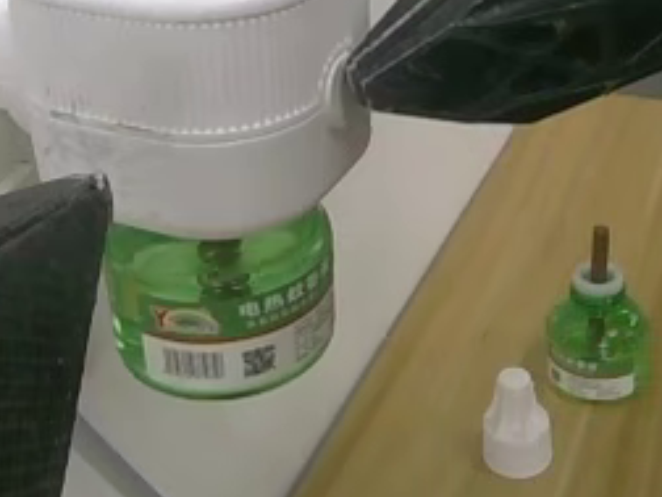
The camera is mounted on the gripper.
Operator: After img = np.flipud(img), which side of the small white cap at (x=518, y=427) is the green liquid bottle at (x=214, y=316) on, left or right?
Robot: Left
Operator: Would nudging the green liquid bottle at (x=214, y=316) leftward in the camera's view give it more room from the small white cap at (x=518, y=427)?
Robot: Yes
